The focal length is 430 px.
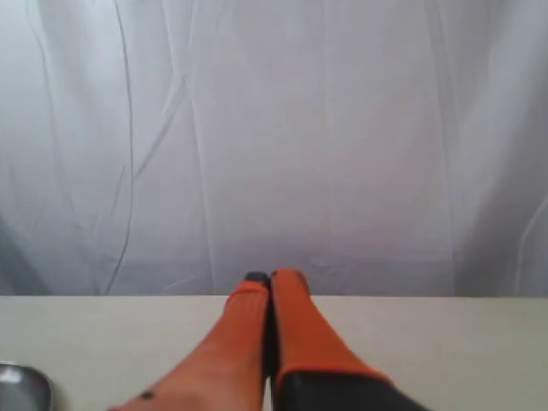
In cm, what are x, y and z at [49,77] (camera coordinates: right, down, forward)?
(-42.5, -24.4, 82.1)

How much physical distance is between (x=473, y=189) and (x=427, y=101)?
185 mm

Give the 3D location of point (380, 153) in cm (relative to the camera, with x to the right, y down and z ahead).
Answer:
(19.7, -9.7, 80.3)

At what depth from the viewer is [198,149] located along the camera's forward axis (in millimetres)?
841

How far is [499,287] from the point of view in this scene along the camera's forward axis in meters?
0.862

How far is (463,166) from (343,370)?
79.9 cm

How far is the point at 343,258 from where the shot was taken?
88.1cm

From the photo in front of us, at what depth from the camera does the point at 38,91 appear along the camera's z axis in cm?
83.4

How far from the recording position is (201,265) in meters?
0.928

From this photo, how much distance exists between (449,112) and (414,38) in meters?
0.143

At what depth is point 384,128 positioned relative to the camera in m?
0.787

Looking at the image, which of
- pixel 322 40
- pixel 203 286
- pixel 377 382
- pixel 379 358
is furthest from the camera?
pixel 203 286

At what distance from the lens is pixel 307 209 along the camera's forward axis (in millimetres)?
856

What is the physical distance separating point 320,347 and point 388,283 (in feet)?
2.777

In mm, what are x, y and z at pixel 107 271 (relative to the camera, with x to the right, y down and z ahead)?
(-365, 143, 963)

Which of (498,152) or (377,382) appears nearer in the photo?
(377,382)

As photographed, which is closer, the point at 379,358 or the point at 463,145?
the point at 379,358

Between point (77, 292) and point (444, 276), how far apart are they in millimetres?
787

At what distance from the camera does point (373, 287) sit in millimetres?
892

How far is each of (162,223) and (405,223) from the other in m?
0.488

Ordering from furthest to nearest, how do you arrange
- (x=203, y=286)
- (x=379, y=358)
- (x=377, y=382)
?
(x=203, y=286) → (x=379, y=358) → (x=377, y=382)

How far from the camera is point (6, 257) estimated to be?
981 millimetres
